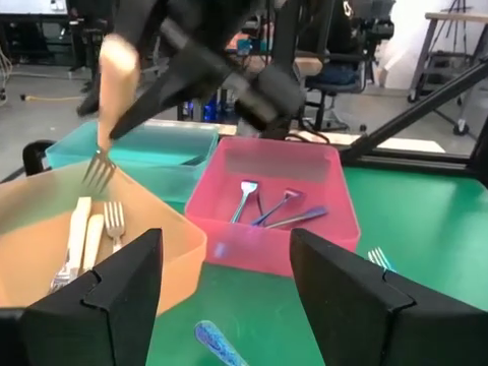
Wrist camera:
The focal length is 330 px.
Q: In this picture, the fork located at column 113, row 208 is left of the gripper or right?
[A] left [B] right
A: [A] left
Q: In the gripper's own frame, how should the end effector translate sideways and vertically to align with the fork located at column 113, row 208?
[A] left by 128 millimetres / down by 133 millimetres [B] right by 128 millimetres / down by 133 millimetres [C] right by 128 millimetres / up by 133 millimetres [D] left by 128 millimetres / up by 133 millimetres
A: [A] left by 128 millimetres / down by 133 millimetres
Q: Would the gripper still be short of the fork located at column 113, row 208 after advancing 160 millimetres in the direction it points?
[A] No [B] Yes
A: [B] Yes
